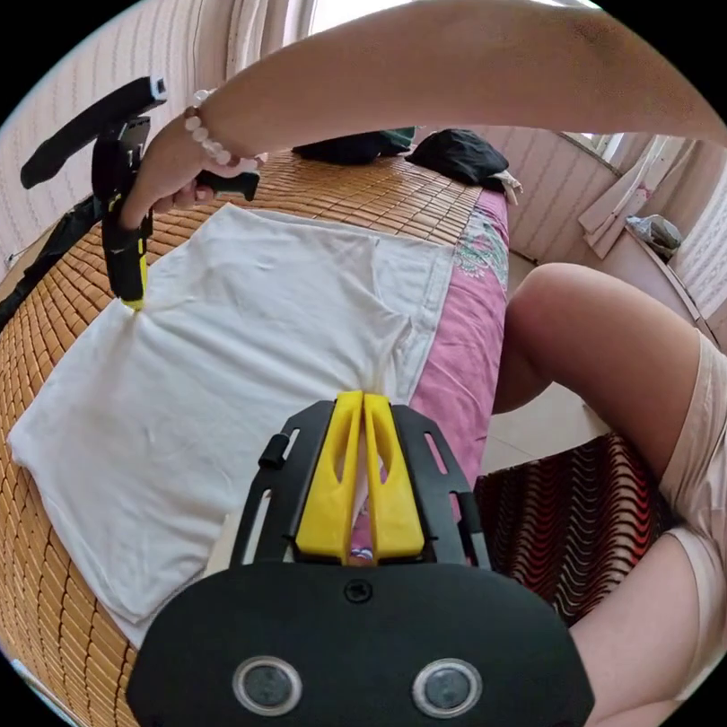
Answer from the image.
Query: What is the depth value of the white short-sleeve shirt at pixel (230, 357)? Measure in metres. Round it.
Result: 0.21
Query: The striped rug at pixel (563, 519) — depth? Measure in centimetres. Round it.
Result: 26
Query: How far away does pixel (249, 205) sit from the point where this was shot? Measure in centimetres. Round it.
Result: 41
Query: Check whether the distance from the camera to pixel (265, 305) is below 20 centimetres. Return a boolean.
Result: false
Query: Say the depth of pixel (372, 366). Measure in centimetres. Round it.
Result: 22
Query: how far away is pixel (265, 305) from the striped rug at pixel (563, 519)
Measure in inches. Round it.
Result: 20
